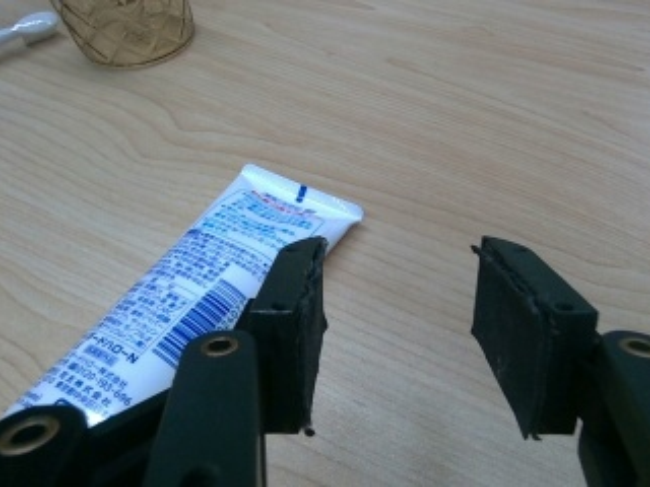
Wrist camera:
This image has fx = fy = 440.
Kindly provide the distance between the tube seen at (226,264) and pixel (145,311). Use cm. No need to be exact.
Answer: approximately 3 cm
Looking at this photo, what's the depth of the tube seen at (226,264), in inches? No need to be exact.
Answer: approximately 6 in
